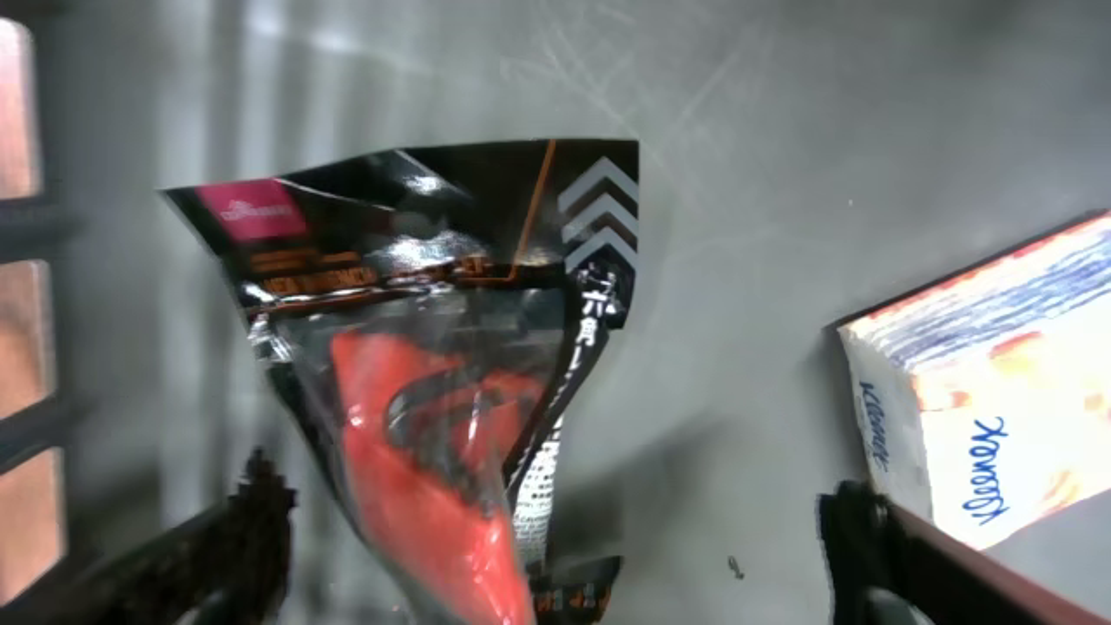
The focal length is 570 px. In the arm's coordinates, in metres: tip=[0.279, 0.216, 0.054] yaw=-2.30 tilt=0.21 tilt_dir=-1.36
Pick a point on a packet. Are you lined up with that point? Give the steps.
Packet: at (429, 263)
Spot straight below the gripper: (538, 446)
Error right in the picture ≈ -0.021 m
Error up in the picture ≈ 0.037 m
Picture right, in the arm's axes = (cos(yaw), sin(yaw)) = (cos(-2.30), sin(-2.30)) = (-0.666, -0.746)
Picture up, in the arm's axes = (-sin(yaw), cos(yaw)) = (0.746, -0.666)
Move = error right × picture right + error up × picture up = -0.021 × (-0.666, -0.746) + 0.037 × (0.746, -0.666) = (0.042, -0.009) m
Target = tip + move = (0.279, 0.216) + (0.042, -0.009) = (0.321, 0.207) m
Distance to move = √(0.042² + (-0.009)²) = 0.043 m
Lined up (within 0.02 m)? 0.043 ≥ 0.02, so no
